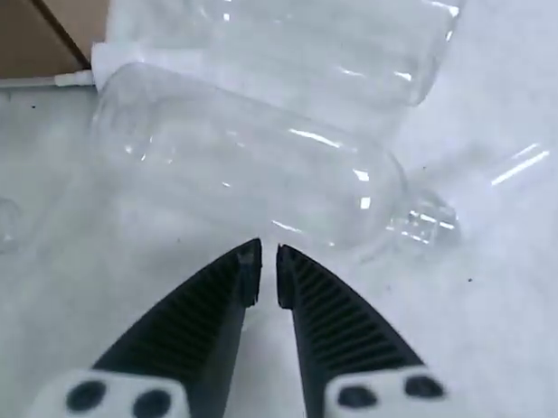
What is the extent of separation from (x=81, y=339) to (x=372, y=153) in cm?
12.6

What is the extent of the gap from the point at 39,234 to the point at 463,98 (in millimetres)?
174

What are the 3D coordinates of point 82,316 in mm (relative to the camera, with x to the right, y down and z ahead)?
(-69, 38, 146)

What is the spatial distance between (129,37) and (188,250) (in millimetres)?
96

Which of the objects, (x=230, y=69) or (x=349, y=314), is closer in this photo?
(x=349, y=314)

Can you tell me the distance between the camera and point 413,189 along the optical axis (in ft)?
0.509

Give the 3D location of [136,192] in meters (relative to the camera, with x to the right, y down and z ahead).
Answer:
(-0.055, -0.006, 0.158)

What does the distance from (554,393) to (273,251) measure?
0.109m

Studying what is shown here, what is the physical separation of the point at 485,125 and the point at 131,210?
0.143 metres

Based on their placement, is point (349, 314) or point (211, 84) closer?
point (349, 314)

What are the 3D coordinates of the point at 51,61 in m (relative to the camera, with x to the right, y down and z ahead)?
(-0.083, -0.054, 0.152)

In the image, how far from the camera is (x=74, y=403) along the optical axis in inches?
2.84

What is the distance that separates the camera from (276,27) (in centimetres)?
17.6

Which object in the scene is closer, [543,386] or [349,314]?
[349,314]

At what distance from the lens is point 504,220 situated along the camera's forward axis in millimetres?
153

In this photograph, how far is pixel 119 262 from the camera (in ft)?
0.497

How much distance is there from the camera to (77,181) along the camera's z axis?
0.526 feet

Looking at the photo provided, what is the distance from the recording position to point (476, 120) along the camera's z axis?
16.4 centimetres

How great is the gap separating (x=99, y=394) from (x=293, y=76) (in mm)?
136

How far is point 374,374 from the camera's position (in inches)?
3.12

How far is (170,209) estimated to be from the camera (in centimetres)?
15.7
